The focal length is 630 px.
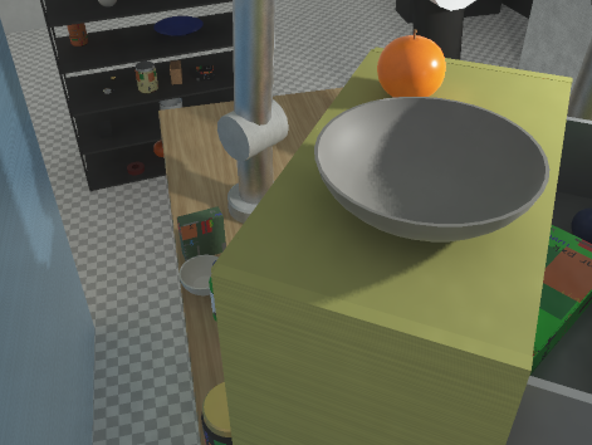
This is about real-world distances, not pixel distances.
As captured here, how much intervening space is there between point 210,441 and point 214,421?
0.109ft

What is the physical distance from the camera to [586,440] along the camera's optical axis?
1.518ft

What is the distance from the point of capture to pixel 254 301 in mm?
480

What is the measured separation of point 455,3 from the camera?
0.930m

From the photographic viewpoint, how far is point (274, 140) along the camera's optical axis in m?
1.112

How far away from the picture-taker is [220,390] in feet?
2.462

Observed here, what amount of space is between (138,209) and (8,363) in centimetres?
138.7

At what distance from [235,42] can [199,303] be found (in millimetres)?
426

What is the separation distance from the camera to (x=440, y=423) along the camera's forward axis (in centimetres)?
48.2

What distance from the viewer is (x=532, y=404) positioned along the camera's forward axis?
1.514 ft

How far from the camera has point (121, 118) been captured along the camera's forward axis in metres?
2.572

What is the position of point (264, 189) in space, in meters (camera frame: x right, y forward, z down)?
(-0.059, 1.171, -0.062)

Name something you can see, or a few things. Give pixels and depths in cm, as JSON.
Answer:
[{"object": "box", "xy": [201, 233], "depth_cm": 109.0}, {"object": "ball", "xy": [591, 225], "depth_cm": 68.3}, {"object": "bowl", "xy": [197, 274], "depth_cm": 108.6}]

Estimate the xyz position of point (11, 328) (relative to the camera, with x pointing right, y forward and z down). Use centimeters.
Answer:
(-49.3, 109.8, 18.3)
